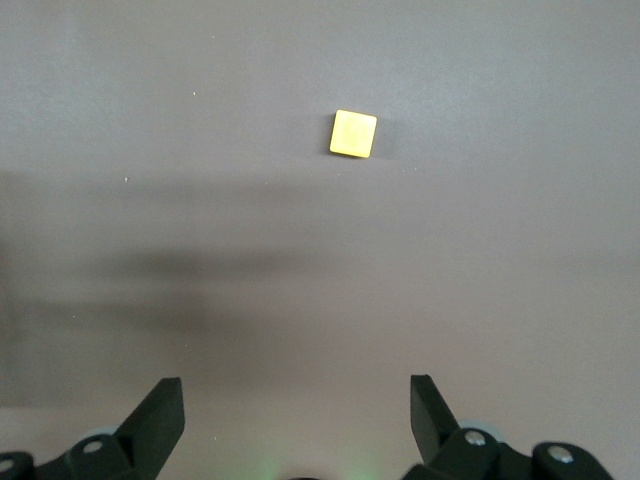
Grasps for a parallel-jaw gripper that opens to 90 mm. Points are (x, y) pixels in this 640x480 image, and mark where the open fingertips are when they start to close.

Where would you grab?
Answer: [[325, 129], [378, 139]]

